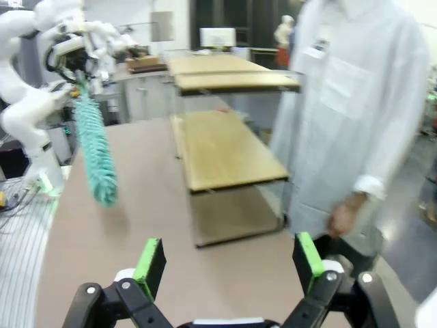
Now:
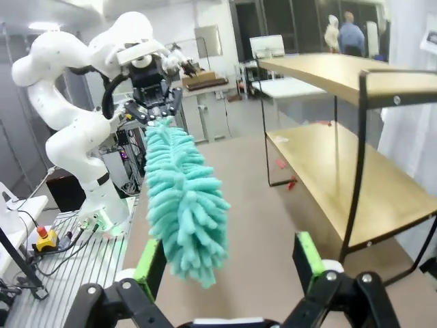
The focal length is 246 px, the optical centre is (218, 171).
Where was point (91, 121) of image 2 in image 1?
[38, 97]
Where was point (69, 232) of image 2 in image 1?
[16, 194]
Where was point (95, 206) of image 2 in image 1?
[39, 170]
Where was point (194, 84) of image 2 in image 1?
[137, 67]
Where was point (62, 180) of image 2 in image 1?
[11, 152]
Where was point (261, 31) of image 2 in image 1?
[216, 22]
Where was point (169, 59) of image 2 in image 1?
[116, 42]
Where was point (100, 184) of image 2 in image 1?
[44, 151]
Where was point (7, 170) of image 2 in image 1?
out of view
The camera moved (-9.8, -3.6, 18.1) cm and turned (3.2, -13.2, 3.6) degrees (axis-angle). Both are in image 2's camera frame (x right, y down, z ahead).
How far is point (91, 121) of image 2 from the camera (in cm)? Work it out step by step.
Match in image 1: (38, 97)
Lens distortion: too large to triangulate
Depth: about 75.3 cm
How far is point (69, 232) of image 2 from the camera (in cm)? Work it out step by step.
Match in image 1: (16, 194)
Lens distortion: too large to triangulate
Depth: about 82.2 cm
